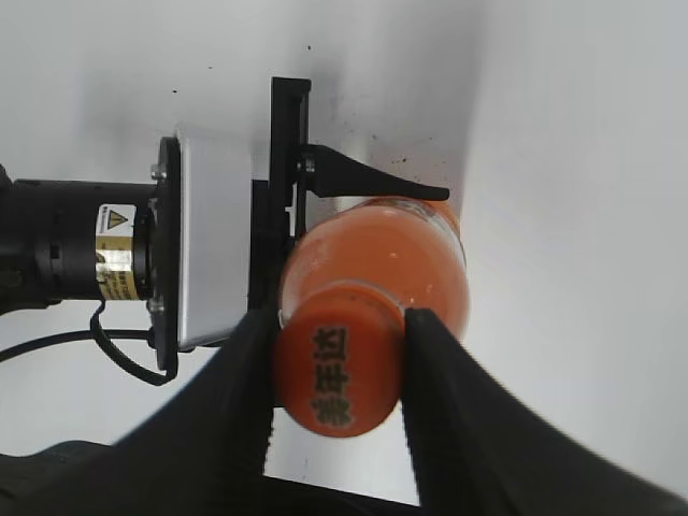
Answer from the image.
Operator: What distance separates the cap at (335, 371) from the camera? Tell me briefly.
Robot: The cap at (335, 371) has a depth from the camera of 106 millimeters.
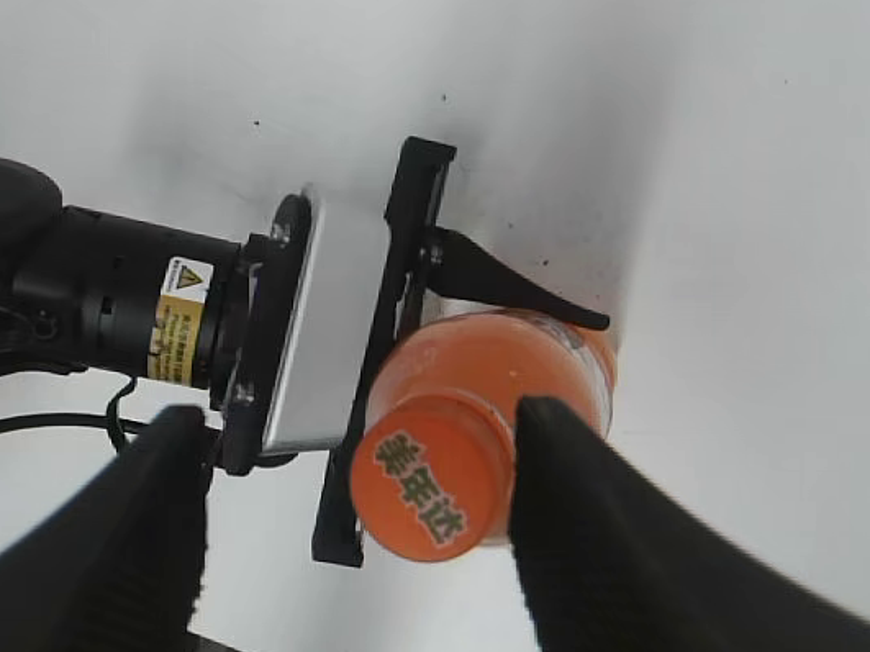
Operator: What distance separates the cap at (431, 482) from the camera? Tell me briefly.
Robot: The cap at (431, 482) has a depth from the camera of 150 millimeters.
